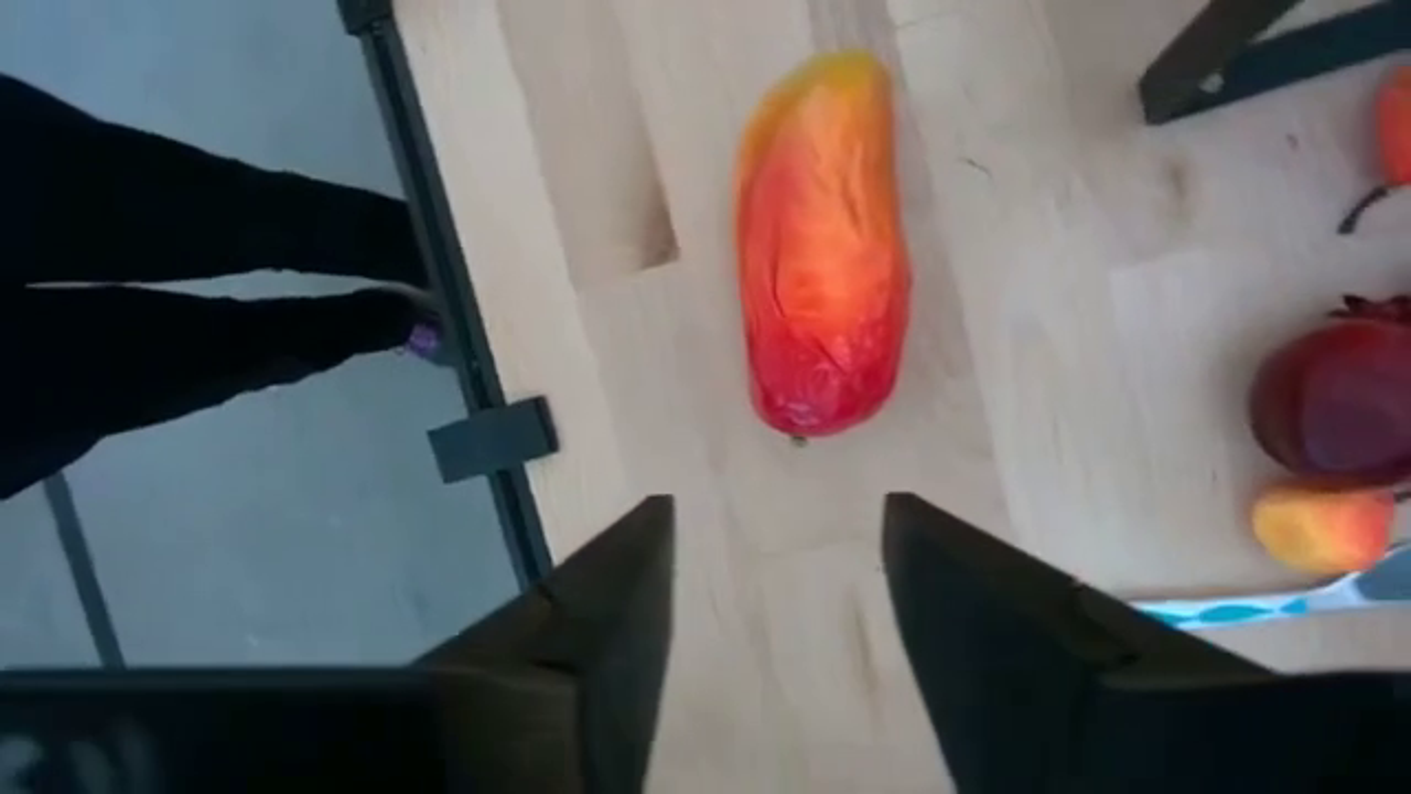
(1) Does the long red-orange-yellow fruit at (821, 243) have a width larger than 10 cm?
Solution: No
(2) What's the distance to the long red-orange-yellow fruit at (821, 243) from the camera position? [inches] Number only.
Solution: 8.2
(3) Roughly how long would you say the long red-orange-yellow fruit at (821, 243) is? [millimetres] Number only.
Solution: 112
